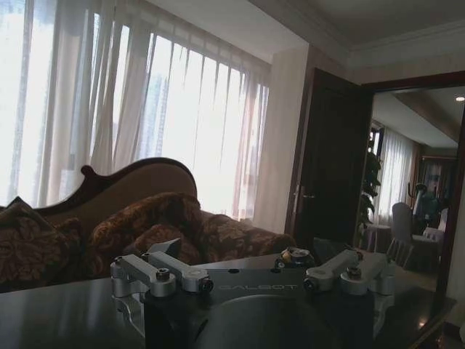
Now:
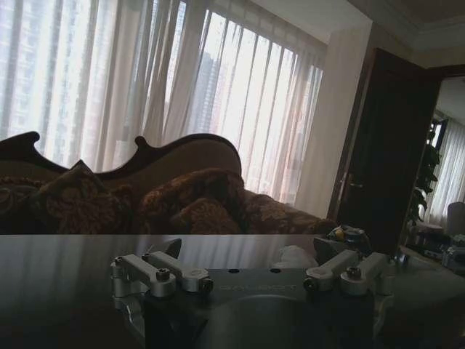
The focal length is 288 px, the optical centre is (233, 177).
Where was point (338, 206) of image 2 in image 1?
[294, 218]
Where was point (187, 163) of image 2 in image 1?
[140, 190]
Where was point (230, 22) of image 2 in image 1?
[176, 45]
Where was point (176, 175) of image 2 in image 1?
[128, 203]
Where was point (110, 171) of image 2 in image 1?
[54, 205]
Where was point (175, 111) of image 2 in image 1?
[124, 135]
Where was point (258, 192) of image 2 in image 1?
[215, 212]
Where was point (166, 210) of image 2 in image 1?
[119, 241]
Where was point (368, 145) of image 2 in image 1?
[316, 157]
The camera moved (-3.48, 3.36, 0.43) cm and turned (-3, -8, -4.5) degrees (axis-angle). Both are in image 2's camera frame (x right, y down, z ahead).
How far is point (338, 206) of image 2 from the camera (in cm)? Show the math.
In image 1: (294, 218)
Lens distortion: small
With the camera's turn undone = (294, 218) rotated by (3, 8, 4.5) degrees = (334, 210)
Disparity in x = 334 - 338 = -4 px, too small to triangulate
Depth ≈ 233.5 cm
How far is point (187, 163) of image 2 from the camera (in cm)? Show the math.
In image 1: (140, 190)
Lens distortion: small
With the camera's turn undone = (140, 190) rotated by (3, 8, 4.5) degrees = (183, 169)
Disparity in y = 169 - 163 = 6 px, too small to triangulate
Depth ≈ 189.4 cm
